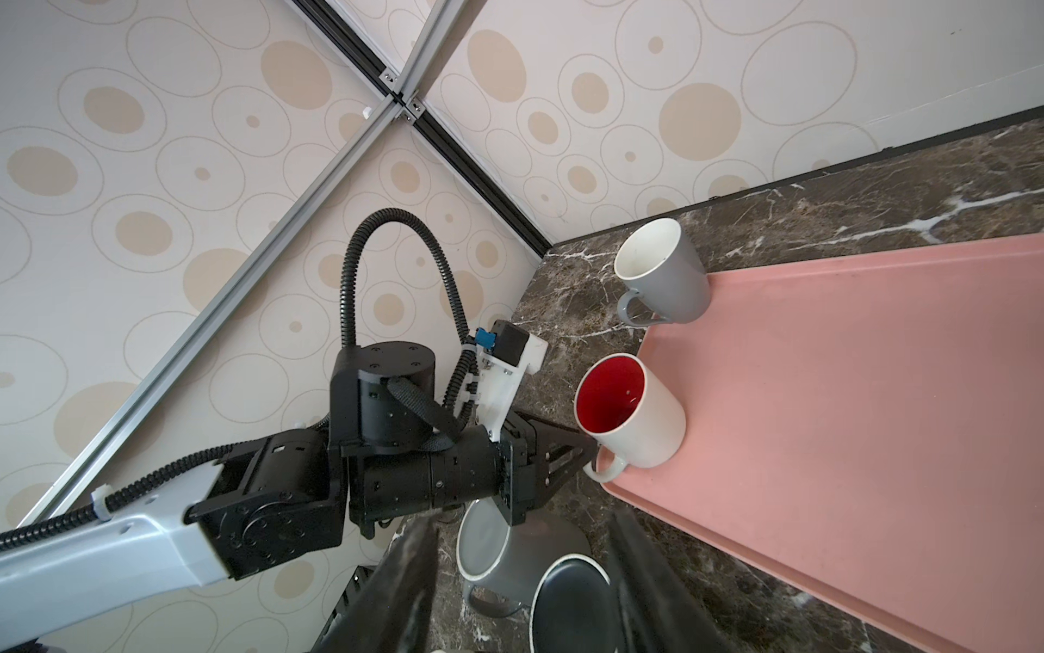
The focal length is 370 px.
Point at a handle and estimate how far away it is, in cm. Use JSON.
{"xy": [487, 608], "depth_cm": 40.3}
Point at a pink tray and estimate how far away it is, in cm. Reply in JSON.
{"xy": [853, 375], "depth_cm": 29.2}
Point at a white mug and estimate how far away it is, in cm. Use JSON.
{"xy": [639, 427], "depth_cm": 32.6}
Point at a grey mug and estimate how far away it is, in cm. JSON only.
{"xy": [683, 291], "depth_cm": 39.8}
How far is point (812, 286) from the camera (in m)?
0.36
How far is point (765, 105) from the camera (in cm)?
43.6
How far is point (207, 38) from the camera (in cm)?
56.6
